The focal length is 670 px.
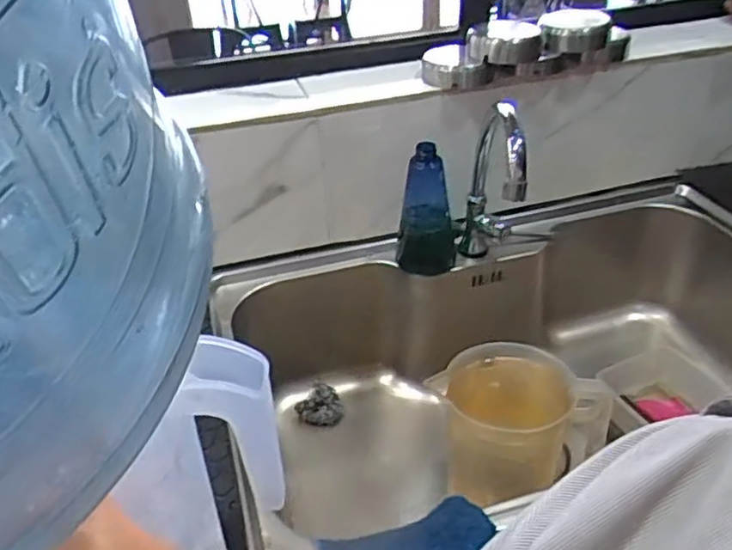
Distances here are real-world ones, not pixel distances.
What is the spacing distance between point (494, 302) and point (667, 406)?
292mm

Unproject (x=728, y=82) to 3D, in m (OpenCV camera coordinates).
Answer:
(0.585, -0.311, 1.087)

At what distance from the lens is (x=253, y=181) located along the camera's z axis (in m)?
0.889

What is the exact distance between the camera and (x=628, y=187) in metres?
1.135

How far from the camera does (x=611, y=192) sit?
1.127 m

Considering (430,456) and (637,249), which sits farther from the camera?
(637,249)

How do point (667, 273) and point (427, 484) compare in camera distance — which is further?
point (667, 273)

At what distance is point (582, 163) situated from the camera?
107.0cm

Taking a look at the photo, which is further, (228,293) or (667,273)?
(667,273)

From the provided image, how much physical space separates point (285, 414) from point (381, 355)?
17.4 cm

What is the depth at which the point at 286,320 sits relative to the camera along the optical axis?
971mm

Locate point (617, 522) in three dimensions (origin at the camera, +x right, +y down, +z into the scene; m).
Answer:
(0.096, 0.094, 0.257)

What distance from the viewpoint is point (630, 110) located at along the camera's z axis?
1.038 metres

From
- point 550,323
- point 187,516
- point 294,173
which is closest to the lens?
point 187,516

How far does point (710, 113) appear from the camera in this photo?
3.621ft

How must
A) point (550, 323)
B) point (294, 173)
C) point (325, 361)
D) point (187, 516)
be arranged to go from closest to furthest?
point (187, 516), point (294, 173), point (325, 361), point (550, 323)

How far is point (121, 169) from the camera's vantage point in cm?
17.1

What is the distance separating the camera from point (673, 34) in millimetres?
1279

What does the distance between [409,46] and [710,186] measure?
2.052 ft

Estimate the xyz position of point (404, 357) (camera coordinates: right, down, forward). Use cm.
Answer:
(6.0, 12.9, 105.9)

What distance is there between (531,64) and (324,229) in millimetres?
377

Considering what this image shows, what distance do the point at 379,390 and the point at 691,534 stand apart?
0.803 m

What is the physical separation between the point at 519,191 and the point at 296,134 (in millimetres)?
322
